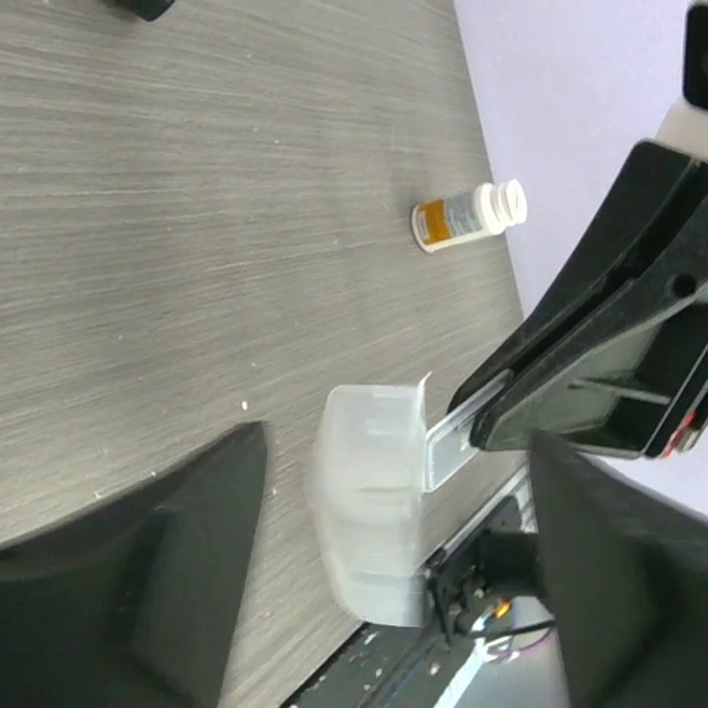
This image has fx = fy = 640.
- Judging by the image, how wide do you think the small bottle at (468, 217) is?
- 45 millimetres
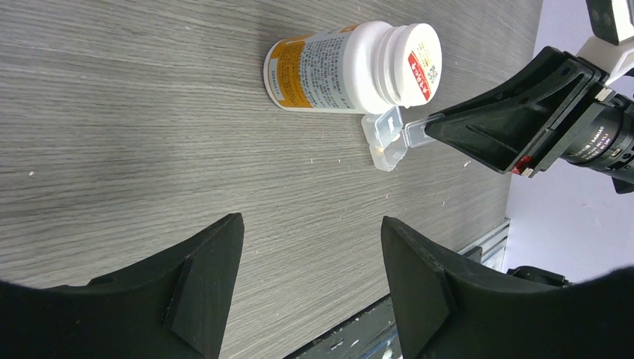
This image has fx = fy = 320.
- Judging by the image, how wide do you think the white bottle at (362, 69) is?
- 47 millimetres
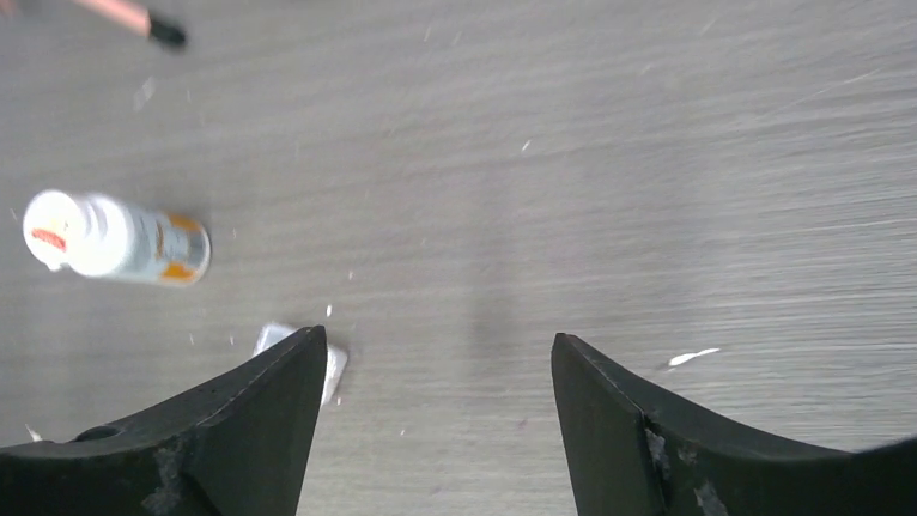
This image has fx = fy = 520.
- Judging by the image, how wide do you think the bottle at (91, 234) is?
- 49 millimetres
